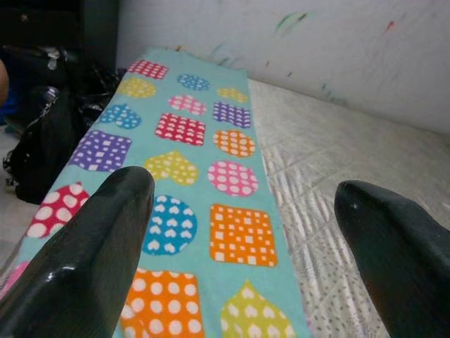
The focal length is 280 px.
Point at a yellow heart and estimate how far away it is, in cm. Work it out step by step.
Pixel: (171, 165)
Endpoints: (145, 161), (198, 171)
Size in the image = sqrt((198 - 145)^2 + (171 - 161)^2) = 54 px
True size ≈ 12.2 cm
Depth = focal length * true size / size in the image = 280 * 12.2 / 54 = 63.3 cm
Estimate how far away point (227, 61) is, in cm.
127.2
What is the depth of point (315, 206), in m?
0.706
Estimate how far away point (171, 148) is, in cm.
71.0
